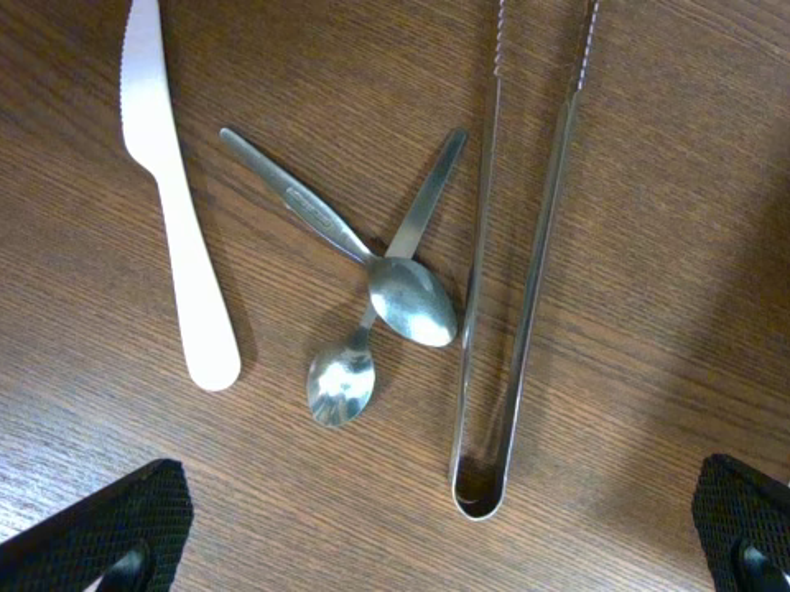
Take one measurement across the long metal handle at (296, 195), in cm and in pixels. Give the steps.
Physical span ~ 8.5 cm
Endpoints: (223, 130), (369, 260)
Span in the image = sqrt((369 - 223)**2 + (260 - 130)**2) = 195 px
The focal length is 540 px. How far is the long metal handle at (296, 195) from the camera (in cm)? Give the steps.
Depth = focal length * physical span / span in the image = 540 * 8.5 / 195 = 23.5 cm
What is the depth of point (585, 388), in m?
0.232
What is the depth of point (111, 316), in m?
0.227
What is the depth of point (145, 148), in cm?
22.6
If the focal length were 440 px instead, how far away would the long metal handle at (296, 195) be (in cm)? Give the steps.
Depth = focal length * physical span / span in the image = 440 * 8.5 / 195 = 19.2 cm
